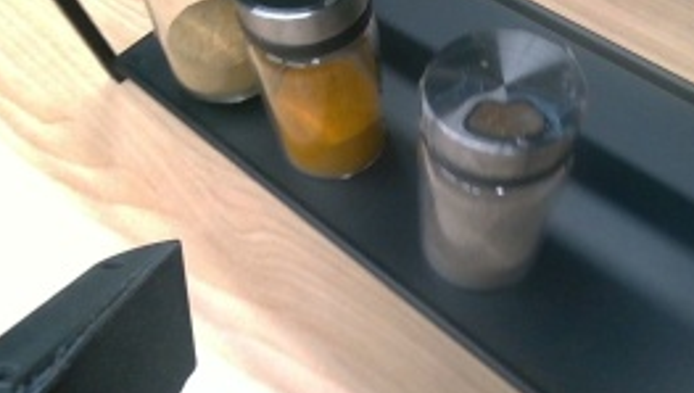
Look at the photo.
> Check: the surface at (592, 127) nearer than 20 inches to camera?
Yes
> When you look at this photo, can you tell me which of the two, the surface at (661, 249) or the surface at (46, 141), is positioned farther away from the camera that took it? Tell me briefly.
I think the surface at (46, 141).
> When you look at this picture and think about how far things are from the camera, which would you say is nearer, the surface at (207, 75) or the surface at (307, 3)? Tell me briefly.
Looks like the surface at (307, 3).
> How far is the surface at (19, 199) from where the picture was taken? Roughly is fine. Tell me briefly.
Close to 15 inches.
